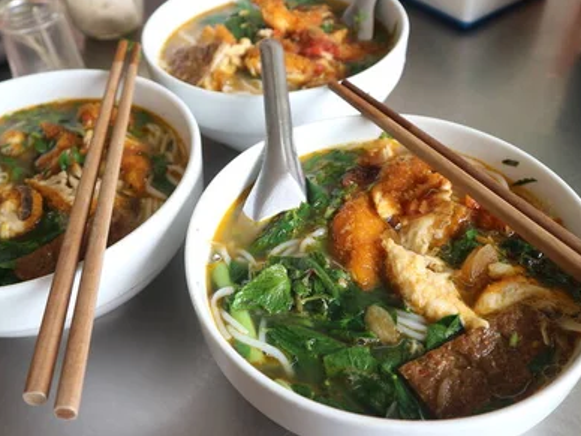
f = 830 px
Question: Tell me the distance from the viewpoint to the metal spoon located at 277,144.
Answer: Roughly 0.445 metres from the viewpoint.

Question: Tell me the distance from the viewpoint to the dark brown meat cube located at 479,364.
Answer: Roughly 0.374 metres from the viewpoint.

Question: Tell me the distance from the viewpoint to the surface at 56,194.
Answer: Roughly 0.482 metres from the viewpoint.

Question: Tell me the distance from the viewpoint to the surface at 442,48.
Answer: Roughly 0.669 metres from the viewpoint.

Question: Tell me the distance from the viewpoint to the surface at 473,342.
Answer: Roughly 0.377 metres from the viewpoint.

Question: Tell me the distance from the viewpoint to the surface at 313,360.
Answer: Roughly 0.383 metres from the viewpoint.

